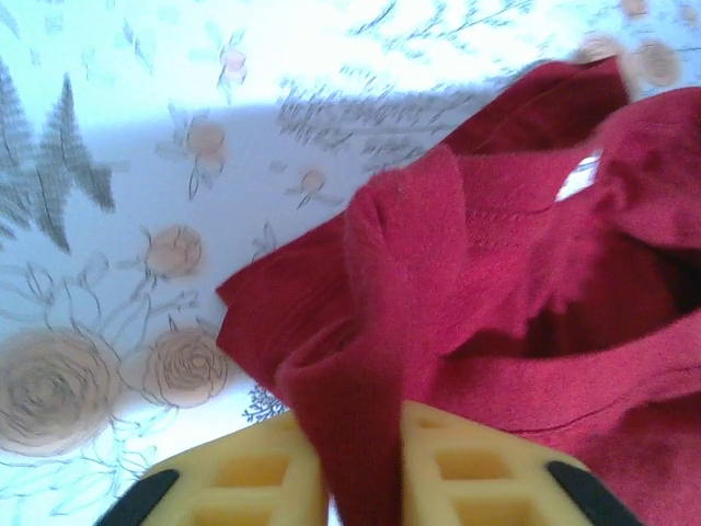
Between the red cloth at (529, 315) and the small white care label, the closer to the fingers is the red cloth.
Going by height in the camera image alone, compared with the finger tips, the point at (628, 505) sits lower.
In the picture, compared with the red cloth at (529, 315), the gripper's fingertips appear lower.
